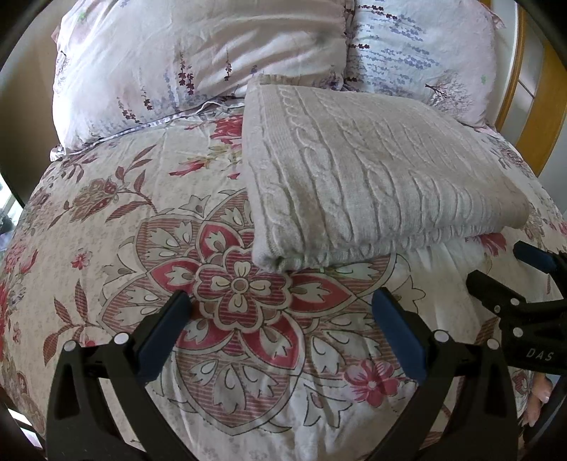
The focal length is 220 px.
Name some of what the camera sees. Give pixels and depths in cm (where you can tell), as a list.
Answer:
- wooden headboard (538,92)
- cream cable-knit garment (368,177)
- floral bedspread (141,248): 13.1 cm

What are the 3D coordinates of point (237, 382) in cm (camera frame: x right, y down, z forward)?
(-2.1, 7.2, 8.3)

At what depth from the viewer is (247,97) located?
6.95 inches

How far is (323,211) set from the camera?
100 millimetres

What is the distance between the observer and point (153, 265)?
0.402 ft

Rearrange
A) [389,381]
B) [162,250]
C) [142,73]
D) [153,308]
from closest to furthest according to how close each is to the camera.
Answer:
[389,381] → [153,308] → [162,250] → [142,73]

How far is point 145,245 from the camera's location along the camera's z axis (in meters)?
0.132

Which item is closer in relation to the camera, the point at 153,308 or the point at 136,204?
the point at 153,308

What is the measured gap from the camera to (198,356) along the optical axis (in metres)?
0.090

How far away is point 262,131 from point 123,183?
161 millimetres

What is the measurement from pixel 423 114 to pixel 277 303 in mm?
229

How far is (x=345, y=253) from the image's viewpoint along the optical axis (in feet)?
0.373

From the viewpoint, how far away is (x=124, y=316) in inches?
3.96

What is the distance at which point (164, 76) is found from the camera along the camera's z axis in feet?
0.643

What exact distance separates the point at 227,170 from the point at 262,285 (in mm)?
111

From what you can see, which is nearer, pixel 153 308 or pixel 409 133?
pixel 153 308

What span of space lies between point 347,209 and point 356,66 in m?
0.329

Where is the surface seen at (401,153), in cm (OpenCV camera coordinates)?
(7.4, -4.8, 11.5)
